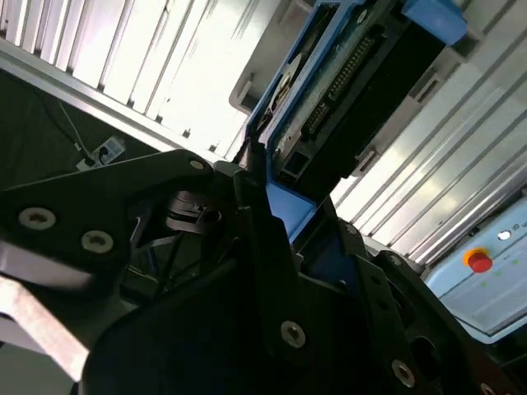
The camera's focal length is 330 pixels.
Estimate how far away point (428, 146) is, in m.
0.439
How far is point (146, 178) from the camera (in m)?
0.090
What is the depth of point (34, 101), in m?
1.256
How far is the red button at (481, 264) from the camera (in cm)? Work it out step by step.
Physical size ≈ 2.9 cm
Opposite edges: (472, 255), (487, 270)
Apparent size = √((487 - 472)² + (270 - 255)²) = 21 px
Depth = focal length × physical size / apparent size = 330 × 2.9 / 21 = 45.6 cm
